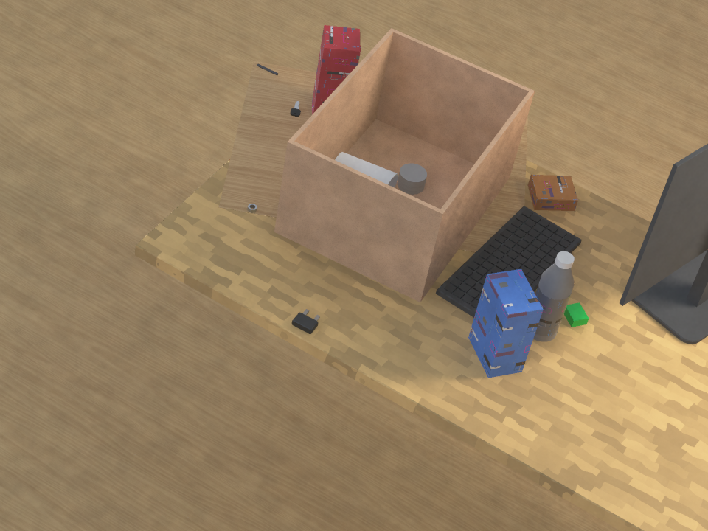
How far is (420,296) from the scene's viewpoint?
2742 millimetres

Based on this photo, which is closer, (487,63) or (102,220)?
(102,220)

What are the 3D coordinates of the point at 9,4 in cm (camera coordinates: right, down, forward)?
(-94.0, -71.3, 424.2)

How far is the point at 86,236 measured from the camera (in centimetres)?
367.9

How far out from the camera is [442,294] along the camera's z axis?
2.758 metres

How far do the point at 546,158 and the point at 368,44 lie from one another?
62.0cm

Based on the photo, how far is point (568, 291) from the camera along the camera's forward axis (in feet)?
8.668

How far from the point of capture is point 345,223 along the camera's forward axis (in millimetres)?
2719

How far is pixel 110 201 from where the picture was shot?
3770 mm

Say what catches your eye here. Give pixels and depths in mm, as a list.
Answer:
- cylinder (411, 178): 2922 mm
- bottle (554, 296): 2644 mm

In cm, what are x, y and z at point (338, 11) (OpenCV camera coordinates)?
(-4.3, -72.6, 443.2)

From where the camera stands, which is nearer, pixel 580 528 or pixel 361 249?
pixel 361 249

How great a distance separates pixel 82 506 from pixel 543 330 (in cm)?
105.9

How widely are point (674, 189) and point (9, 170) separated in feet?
6.266

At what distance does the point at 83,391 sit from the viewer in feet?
11.018

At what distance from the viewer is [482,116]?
2.943 m

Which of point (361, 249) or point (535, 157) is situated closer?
point (361, 249)

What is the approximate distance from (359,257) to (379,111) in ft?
1.387
